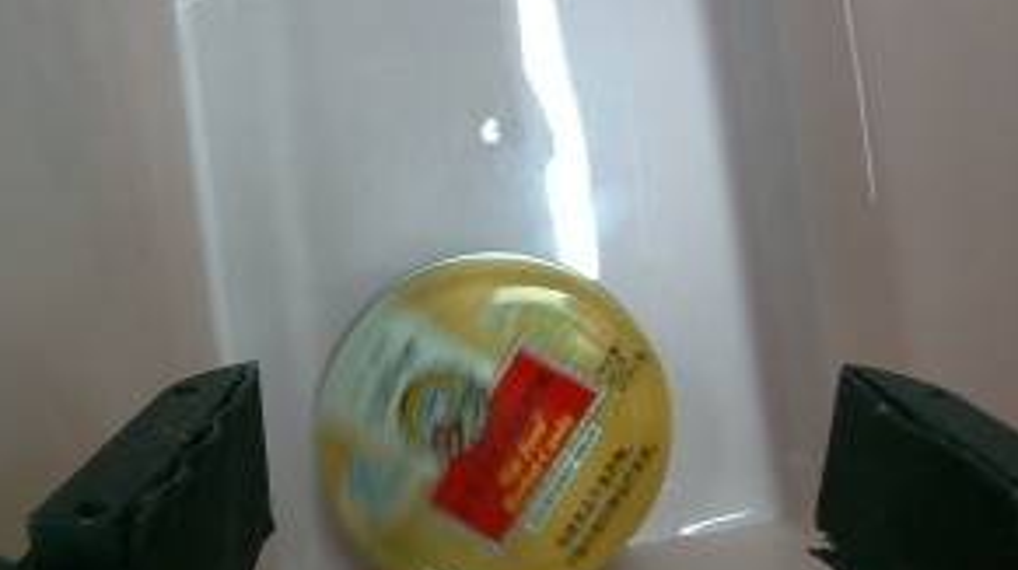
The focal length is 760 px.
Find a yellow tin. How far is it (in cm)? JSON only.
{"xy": [491, 414], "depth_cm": 17.1}
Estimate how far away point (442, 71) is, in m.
0.18
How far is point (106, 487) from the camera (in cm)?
6.7
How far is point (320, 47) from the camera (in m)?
0.18
